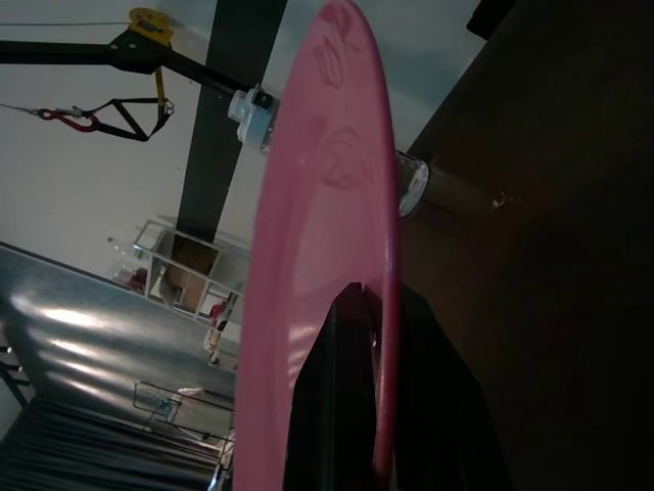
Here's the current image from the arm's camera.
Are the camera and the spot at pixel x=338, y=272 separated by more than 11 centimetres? Yes
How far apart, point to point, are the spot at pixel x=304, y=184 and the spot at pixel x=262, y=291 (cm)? 6.9 centimetres
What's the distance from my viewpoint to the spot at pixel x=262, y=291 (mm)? 225 millimetres
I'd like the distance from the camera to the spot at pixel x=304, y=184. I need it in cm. 18.9 centimetres
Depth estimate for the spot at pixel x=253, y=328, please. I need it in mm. 226 millimetres
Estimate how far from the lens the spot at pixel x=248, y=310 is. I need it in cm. 23.5 centimetres
